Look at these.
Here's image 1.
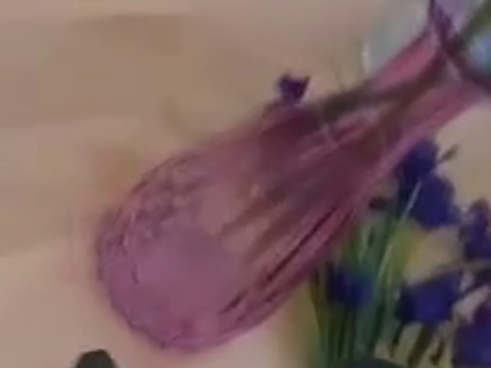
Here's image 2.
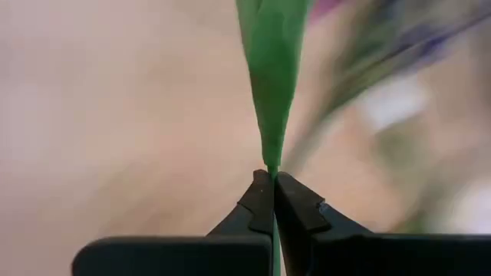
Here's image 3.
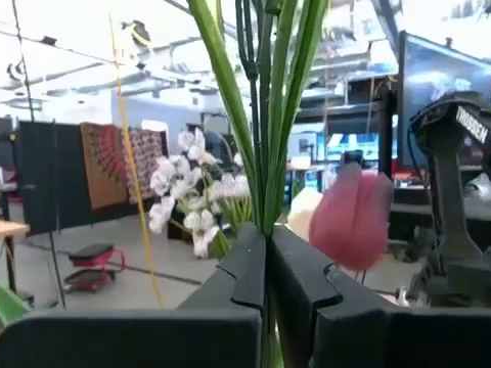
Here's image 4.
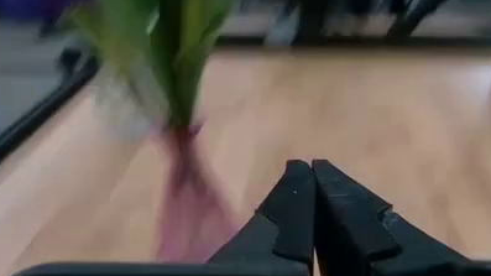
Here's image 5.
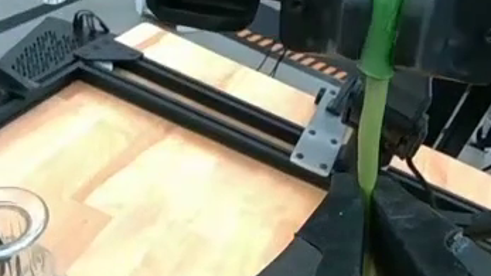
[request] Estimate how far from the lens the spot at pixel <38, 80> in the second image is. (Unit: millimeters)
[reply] 146
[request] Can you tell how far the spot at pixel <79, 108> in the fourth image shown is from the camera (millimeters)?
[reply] 597
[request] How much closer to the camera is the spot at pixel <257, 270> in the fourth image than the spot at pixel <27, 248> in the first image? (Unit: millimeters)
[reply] 220
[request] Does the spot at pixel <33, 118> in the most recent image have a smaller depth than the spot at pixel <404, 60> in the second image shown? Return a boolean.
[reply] False
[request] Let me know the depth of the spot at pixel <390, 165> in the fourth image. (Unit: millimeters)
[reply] 422
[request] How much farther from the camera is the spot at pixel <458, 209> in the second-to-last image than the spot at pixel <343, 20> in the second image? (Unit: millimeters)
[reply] 77
